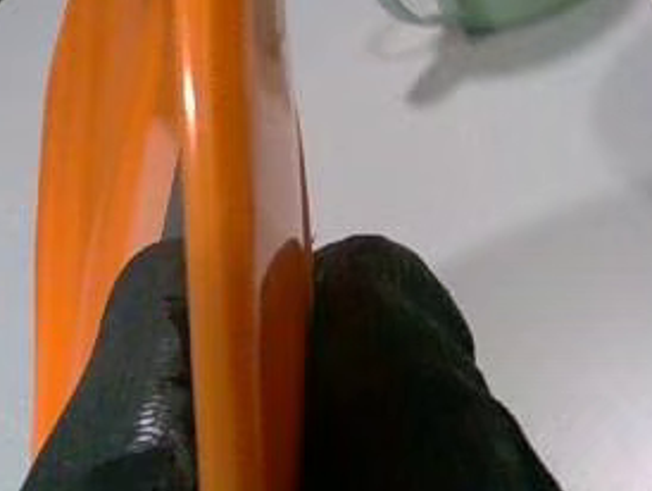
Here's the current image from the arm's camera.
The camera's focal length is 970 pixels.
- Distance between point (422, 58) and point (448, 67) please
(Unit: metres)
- Best guess: 0.018 metres.
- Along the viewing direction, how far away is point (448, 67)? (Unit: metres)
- About 0.425 metres from the camera.
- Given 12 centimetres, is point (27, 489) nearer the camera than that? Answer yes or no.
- Yes.
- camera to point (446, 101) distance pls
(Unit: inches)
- I'd estimate 16.0 inches.
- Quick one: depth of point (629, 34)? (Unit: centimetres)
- Close to 38.8 centimetres.
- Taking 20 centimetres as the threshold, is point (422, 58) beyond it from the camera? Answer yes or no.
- Yes.
